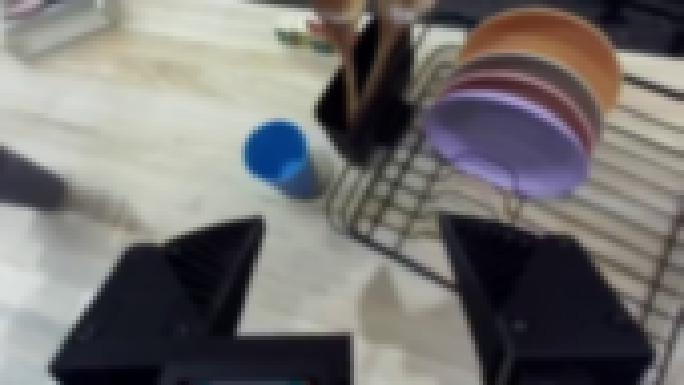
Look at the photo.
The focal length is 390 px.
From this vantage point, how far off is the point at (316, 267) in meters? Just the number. 0.504
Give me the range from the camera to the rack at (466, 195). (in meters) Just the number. 0.498
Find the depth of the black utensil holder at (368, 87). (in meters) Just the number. 0.437
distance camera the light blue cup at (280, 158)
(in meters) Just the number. 0.532
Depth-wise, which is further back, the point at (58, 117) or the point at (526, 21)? point at (58, 117)
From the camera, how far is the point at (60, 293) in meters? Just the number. 0.540
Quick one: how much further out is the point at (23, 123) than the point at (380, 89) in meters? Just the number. 0.203
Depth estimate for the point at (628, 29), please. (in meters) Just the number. 1.509
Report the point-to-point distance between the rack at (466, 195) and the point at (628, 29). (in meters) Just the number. 1.514
